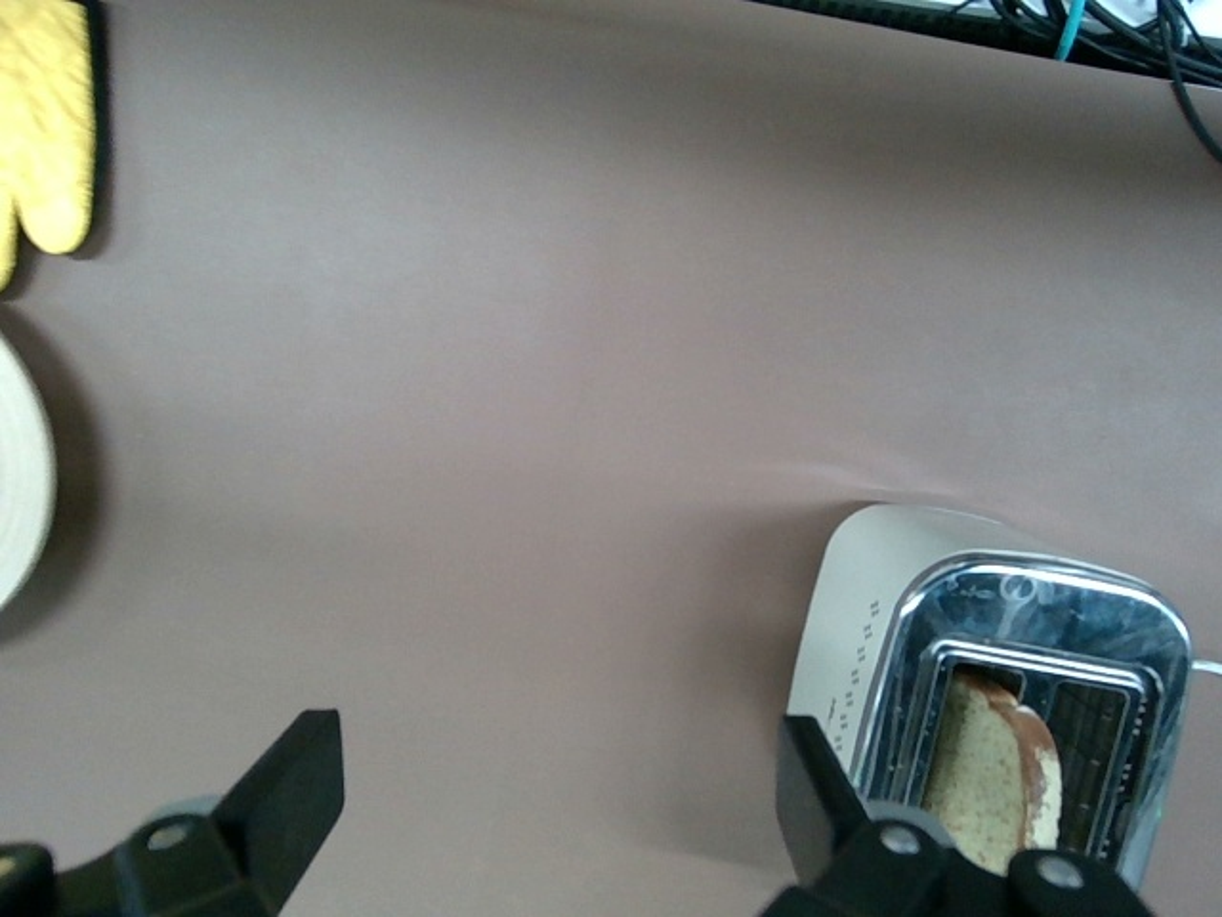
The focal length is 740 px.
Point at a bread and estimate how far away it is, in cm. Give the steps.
Location: (995, 772)
Edges: (933, 762), (1060, 790)
Size in pixels = √((1060 − 933)² + (790 − 762)²) = 130 px
Real size ≈ 6.5 cm
Distance from the camera = focal length × real size ÷ size in pixels = 740 × 6.5 ÷ 130 = 37.0 cm
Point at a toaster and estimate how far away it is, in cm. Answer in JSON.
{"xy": [927, 593], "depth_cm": 36.1}
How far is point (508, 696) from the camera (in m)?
0.563
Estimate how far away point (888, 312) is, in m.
0.521
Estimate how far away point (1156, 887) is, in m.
0.555
